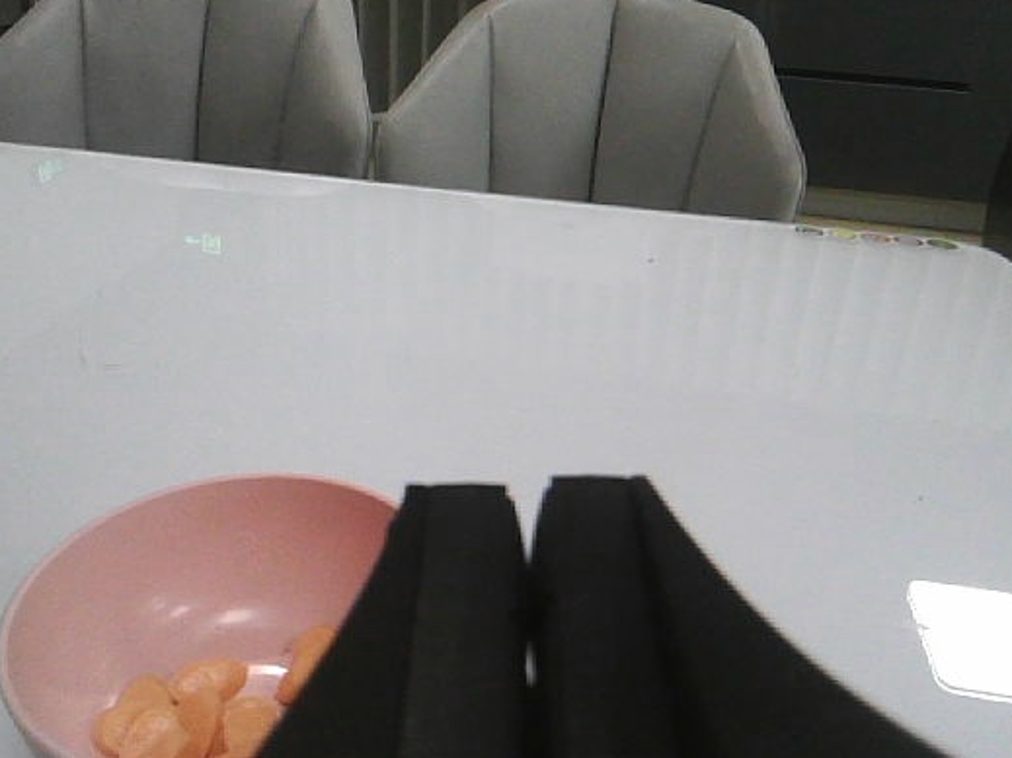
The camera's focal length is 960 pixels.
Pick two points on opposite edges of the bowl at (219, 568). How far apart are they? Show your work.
Actual size: about 13.7 cm
Opposite edges: (12, 714), (369, 491)
Size in the image = sqrt((369 - 12)^2 + (714 - 491)^2) = 421 px
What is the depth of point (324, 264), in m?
0.712
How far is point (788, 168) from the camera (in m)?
1.012
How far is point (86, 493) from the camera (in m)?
0.438
